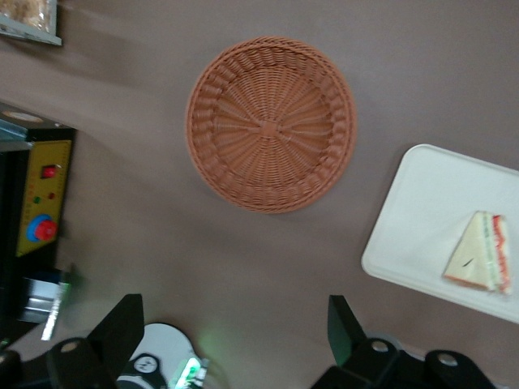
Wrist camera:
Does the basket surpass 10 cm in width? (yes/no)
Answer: Yes.
